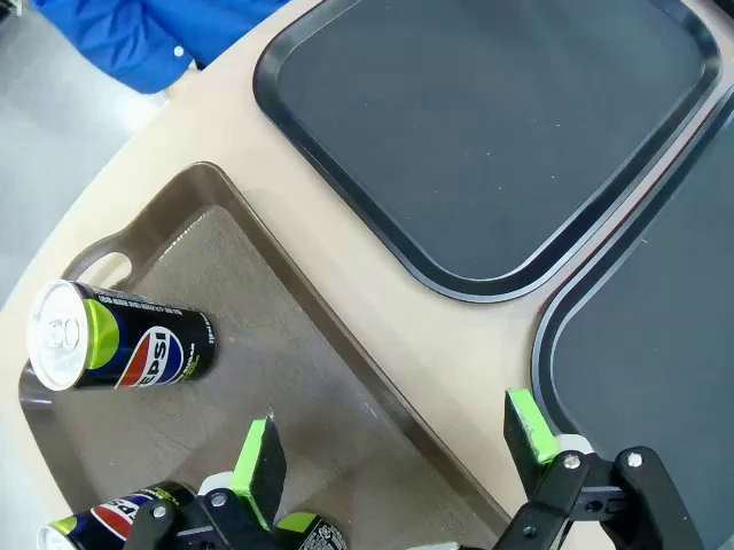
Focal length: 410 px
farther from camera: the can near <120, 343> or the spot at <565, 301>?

spot at <565, 301>

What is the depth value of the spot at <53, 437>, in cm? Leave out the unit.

26.7

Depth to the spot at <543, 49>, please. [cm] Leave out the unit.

24.8

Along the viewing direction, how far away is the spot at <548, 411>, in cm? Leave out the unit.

22.6

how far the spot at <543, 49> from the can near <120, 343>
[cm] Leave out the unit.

32.3

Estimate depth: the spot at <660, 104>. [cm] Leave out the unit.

23.2

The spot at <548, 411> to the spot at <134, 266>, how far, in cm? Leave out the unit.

30.2

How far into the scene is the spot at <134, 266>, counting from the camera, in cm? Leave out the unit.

27.5

